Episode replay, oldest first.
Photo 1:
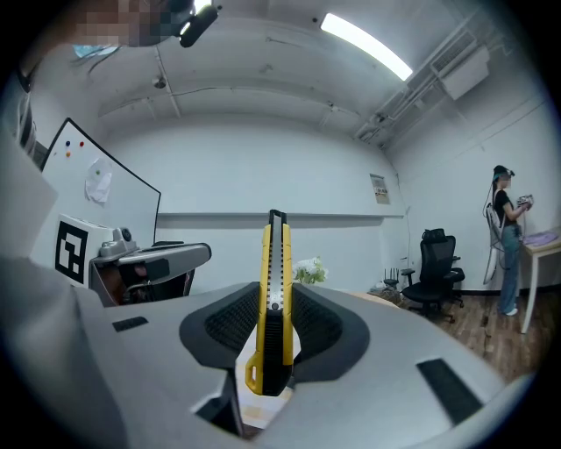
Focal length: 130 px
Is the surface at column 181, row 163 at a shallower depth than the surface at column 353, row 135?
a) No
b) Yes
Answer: b)
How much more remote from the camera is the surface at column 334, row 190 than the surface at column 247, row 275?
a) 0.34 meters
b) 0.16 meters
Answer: a)
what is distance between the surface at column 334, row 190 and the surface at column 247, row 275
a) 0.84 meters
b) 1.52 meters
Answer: b)
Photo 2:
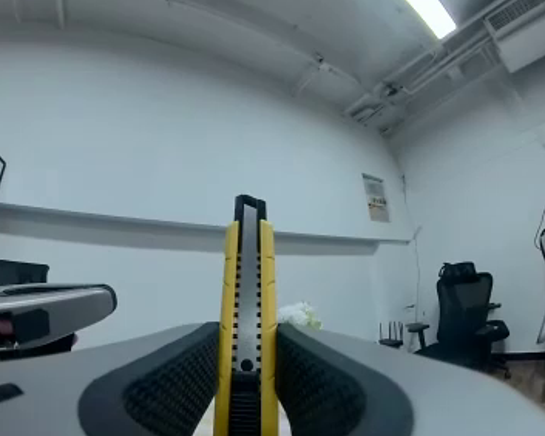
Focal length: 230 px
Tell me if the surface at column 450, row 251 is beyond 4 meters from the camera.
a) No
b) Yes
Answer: a)
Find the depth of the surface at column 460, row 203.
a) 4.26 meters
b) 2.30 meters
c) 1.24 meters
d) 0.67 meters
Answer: b)
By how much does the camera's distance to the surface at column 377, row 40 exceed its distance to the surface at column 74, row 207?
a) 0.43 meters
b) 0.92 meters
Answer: b)
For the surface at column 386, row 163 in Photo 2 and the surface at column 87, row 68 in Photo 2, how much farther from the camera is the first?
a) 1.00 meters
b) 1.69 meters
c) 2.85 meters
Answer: b)
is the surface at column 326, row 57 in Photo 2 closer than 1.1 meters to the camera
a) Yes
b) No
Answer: b)
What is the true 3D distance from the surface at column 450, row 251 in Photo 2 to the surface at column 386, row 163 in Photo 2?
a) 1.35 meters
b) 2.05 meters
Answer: a)
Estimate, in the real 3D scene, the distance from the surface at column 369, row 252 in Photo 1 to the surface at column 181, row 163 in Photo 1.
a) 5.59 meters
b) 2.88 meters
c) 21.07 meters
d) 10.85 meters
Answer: b)
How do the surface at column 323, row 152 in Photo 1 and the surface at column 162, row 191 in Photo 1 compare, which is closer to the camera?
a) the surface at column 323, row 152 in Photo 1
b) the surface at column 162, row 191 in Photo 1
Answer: b)
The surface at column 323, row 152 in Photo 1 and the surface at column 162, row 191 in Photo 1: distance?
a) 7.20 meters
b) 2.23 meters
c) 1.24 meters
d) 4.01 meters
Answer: b)
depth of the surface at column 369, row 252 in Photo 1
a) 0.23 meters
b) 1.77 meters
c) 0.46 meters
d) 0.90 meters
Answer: b)
